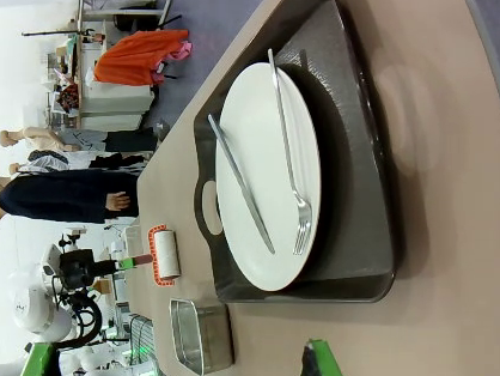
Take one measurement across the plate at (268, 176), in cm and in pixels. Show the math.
Real span ≈ 25.6 cm
Edges: (263, 62), (273, 290)
Apparent span = √((273 - 263)² + (290 - 62)²) = 228 px
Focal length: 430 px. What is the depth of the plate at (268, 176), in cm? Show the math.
Distance = focal length × real span / apparent span = 430 × 25.6 / 228 = 48.3 cm
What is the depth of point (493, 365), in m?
0.228
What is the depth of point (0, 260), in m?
4.264
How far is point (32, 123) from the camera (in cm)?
440.0
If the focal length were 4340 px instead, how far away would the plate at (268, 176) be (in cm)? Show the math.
Distance = focal length × real span / apparent span = 4340 × 25.6 / 228 = 487.3 cm
